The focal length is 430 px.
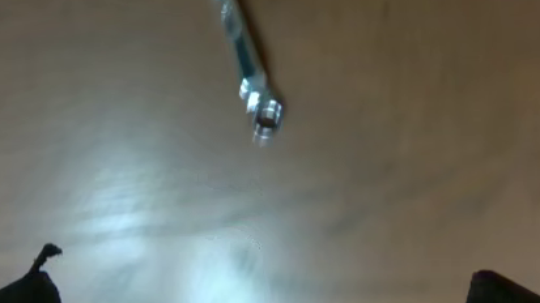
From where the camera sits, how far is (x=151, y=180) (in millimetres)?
204

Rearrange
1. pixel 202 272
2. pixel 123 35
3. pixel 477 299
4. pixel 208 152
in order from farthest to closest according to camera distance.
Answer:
pixel 202 272
pixel 208 152
pixel 123 35
pixel 477 299

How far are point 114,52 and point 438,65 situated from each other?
0.473 ft

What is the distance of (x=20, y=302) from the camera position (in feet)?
0.264

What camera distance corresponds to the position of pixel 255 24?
18.2 cm

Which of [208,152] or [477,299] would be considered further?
[208,152]

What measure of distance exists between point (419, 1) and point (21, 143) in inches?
7.47

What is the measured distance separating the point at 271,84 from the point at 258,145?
1.17 inches

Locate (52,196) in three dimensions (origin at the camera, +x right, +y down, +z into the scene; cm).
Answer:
(-10.6, 2.2, 20.4)

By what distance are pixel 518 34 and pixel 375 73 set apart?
0.065 m

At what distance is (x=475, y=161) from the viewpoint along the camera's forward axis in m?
0.211

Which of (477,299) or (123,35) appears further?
(123,35)

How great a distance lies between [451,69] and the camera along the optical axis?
194 millimetres

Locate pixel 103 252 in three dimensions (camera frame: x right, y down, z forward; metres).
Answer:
(-0.086, 0.052, 0.217)

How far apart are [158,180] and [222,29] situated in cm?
7.8

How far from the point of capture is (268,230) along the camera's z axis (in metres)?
0.218

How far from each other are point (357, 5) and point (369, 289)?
0.149m

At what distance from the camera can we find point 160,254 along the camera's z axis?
0.219 meters

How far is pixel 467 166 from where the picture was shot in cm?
21.2

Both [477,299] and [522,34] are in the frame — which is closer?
[477,299]

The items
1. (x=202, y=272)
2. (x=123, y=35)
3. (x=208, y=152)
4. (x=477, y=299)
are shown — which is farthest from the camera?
(x=202, y=272)

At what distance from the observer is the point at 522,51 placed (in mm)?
193

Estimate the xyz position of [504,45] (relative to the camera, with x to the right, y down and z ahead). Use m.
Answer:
(0.104, -0.048, 0.191)
